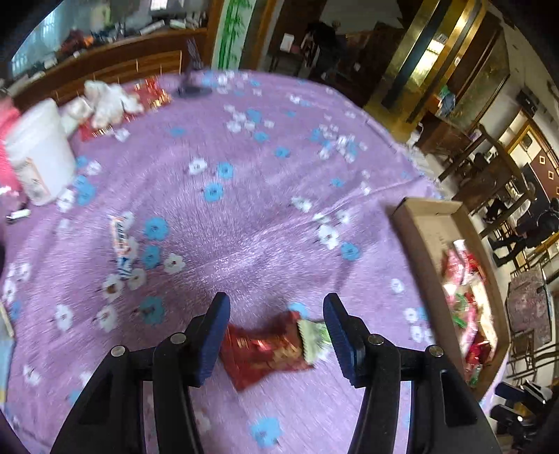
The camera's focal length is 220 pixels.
Are the camera and pixel [334, 96] separated by more than 37 inches?
(a) Yes (b) No

b

Pixel [233, 387] vs pixel [265, 125]: is the first one farther from the camera?
(a) Yes (b) No

b

what depth is pixel [335, 316] at
(a) 12.4 inches (b) 6.8 inches (c) 3.7 inches (d) 2.0 inches

c

What's the distance between pixel [265, 125] and pixel [329, 88]?
(a) 7.6 inches (b) 15.1 inches

b

So how far away from us is pixel [322, 394] in this picture?
(a) 2.6 inches (b) 5.5 inches

b

